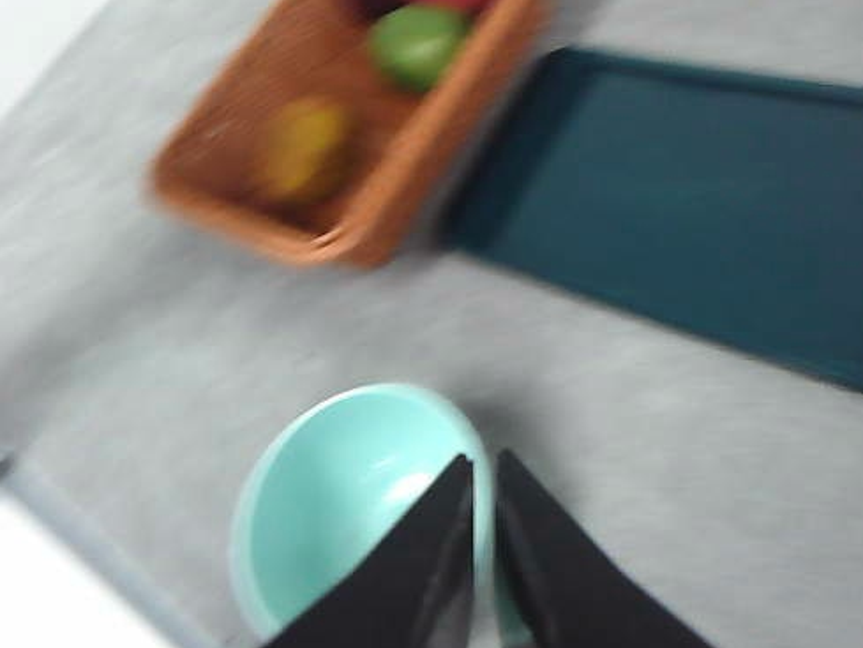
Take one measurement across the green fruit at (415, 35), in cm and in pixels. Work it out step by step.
Actual size: about 5.1 cm
Opposite edges: (392, 78), (433, 6)
Size in pixels = sqrt((433 - 392)^2 + (78 - 6)^2) = 83 px
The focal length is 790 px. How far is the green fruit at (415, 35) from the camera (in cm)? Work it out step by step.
Depth = focal length * actual size / size in pixels = 790 * 5.1 / 83 = 48.5 cm
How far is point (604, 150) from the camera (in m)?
0.47
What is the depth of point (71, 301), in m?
0.58
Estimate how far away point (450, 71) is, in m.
0.47
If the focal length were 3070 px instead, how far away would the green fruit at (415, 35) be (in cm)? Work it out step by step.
Depth = focal length * actual size / size in pixels = 3070 * 5.1 / 83 = 188.6 cm
